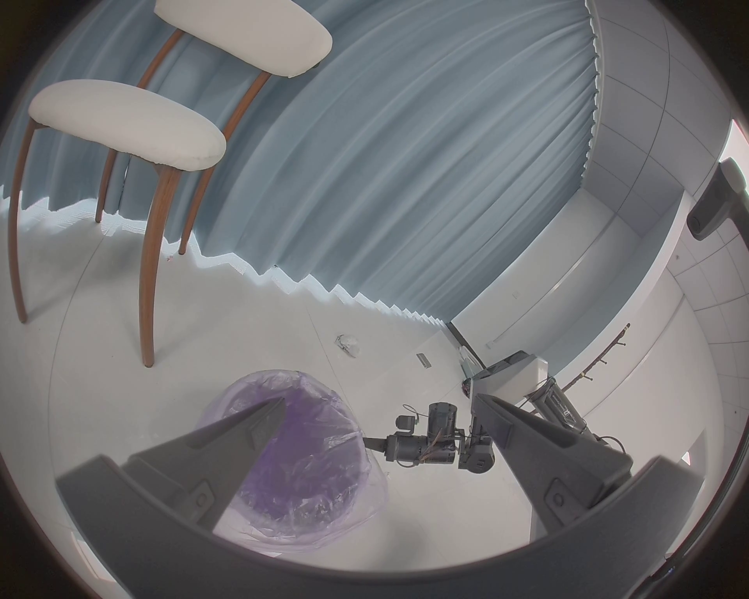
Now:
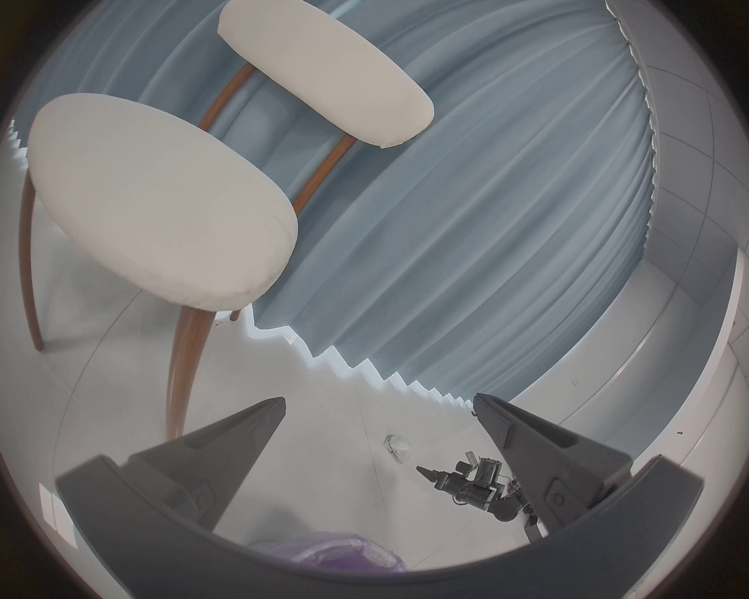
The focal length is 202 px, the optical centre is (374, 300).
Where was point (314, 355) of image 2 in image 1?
[259, 273]
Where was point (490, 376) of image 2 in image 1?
[430, 287]
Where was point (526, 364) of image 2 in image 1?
[465, 275]
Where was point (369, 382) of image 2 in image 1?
[315, 296]
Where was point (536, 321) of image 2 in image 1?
[467, 232]
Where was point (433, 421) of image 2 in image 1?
[382, 327]
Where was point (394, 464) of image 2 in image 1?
[346, 358]
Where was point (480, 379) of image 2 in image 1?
[421, 290]
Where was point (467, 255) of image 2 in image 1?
[383, 164]
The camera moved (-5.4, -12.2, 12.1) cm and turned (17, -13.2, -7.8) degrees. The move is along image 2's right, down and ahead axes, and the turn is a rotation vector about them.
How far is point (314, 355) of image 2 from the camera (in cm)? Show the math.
Same point in image 1: (259, 273)
Lens distortion: too large to triangulate
Estimated depth: about 69.2 cm
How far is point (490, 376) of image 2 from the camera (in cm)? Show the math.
Same point in image 1: (430, 287)
Lens distortion: too large to triangulate
Estimated depth: about 132.5 cm
